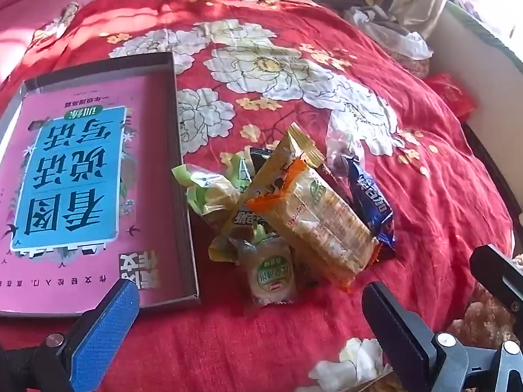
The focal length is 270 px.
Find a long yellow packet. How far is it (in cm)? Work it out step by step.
Location: (307, 214)
Edge pixels: (293, 247), (341, 198)
Size in pixels = sqrt((341 - 293)^2 + (247 - 198)^2) = 69 px
True size: about 4.5 cm
Depth = focal length * true size / size in pixels = 270 * 4.5 / 69 = 17.6 cm
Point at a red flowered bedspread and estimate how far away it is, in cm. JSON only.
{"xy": [259, 66], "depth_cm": 34.5}
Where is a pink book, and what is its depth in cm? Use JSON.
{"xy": [78, 204], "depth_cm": 20.9}
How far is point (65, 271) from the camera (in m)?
0.176
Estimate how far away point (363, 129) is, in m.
0.289
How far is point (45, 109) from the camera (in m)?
0.268
